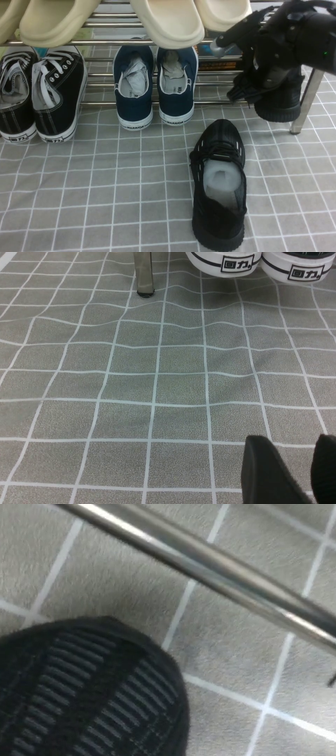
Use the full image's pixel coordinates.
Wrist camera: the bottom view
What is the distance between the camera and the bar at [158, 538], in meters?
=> The bar at [158, 538] sits about 0.148 meters away.
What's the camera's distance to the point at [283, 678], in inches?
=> The depth is 9.0 inches.
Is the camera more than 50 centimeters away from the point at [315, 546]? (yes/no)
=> No
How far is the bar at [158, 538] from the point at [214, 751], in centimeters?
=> About 6.8 centimeters.
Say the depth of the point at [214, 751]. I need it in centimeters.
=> 9.8 centimeters, roughly.
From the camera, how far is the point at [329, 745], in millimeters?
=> I'd estimate 231 millimeters.
